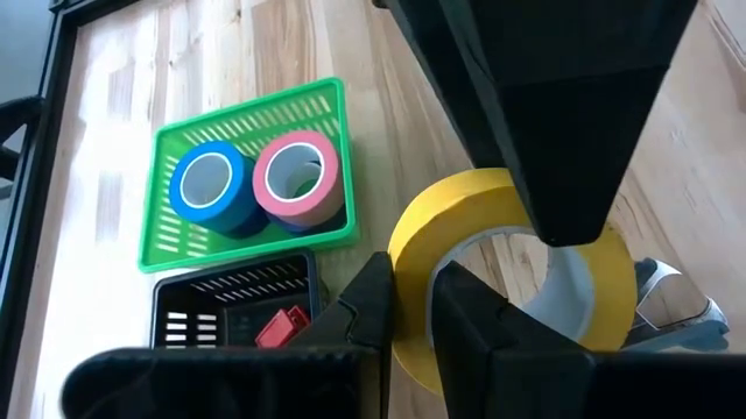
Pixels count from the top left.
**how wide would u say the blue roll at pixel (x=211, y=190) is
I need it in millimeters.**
Approx. 59 millimeters.

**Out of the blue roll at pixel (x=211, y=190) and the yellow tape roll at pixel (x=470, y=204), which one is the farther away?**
The blue roll.

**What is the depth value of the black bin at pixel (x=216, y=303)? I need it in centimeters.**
Approx. 27.0 centimeters.

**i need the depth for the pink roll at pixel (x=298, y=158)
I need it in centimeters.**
Approx. 26.4 centimeters.

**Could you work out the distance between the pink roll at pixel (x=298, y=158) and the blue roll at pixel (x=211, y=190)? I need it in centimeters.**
Approx. 6.6 centimeters.

